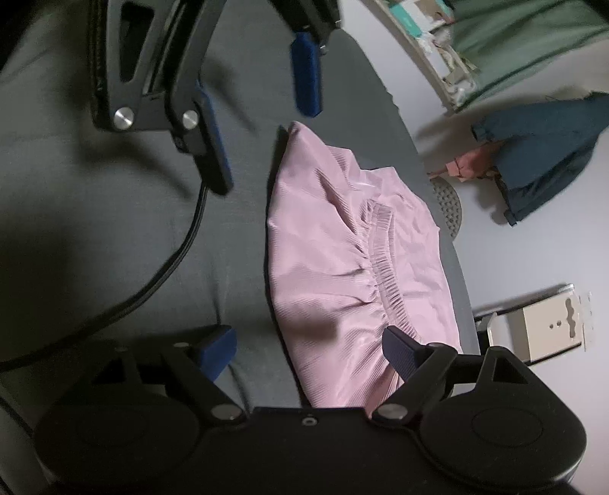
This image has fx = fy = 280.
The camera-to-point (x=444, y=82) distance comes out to 0.930 m.
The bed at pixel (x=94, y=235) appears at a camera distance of 0.097 m.
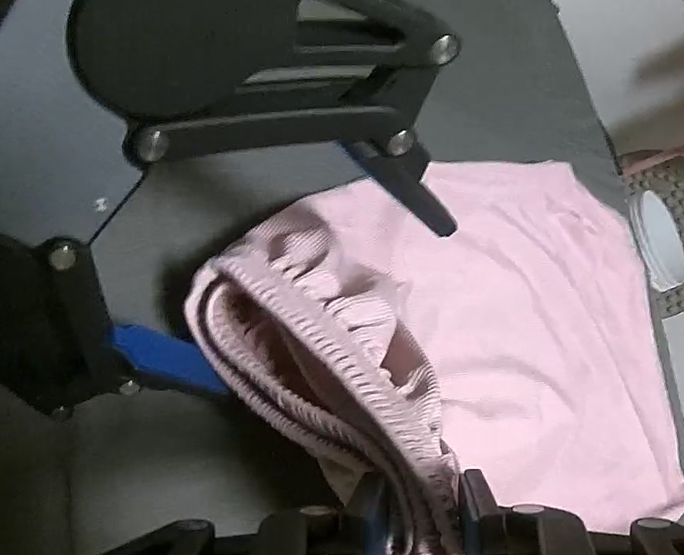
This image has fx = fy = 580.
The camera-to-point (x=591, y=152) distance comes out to 0.496 m.
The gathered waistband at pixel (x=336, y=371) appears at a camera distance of 0.146 m.
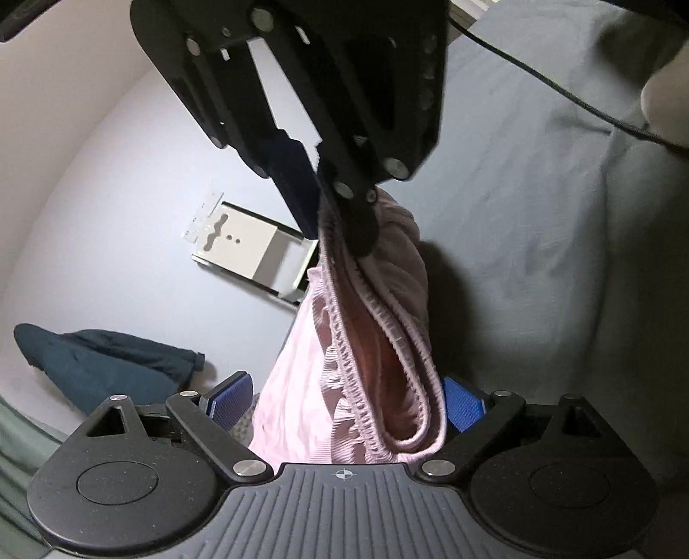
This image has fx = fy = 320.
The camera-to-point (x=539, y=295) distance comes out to 0.138 m.
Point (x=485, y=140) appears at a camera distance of 0.243 m.
